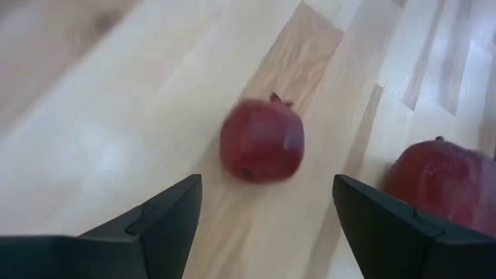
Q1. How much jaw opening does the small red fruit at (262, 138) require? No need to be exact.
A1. 0.04m

